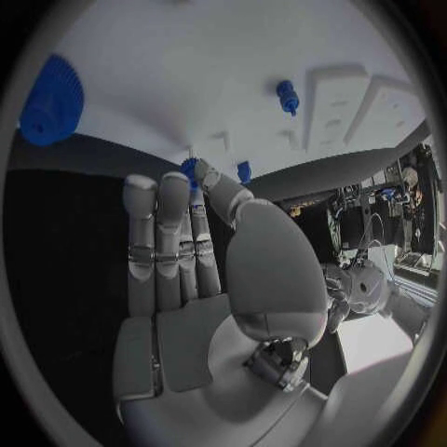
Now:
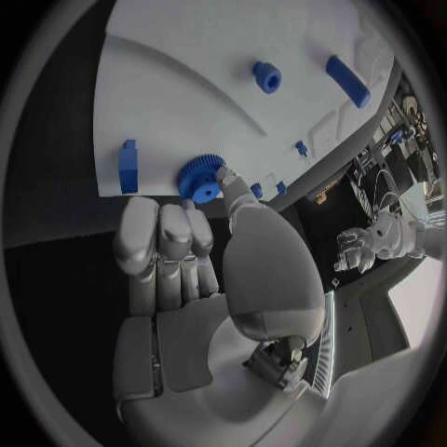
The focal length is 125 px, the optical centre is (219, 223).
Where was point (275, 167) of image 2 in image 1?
[230, 121]
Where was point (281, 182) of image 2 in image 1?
[246, 164]
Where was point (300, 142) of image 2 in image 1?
[287, 85]
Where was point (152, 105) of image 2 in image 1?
out of view
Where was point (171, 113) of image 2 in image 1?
out of view
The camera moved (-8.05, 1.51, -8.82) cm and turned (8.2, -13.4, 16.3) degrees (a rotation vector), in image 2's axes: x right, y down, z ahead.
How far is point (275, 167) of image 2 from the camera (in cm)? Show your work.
In image 1: (230, 121)
Lens distortion: too large to triangulate
Depth ≈ 19.5 cm
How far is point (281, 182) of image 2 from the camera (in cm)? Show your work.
In image 1: (246, 164)
Lens distortion: too large to triangulate
Depth ≈ 25.9 cm
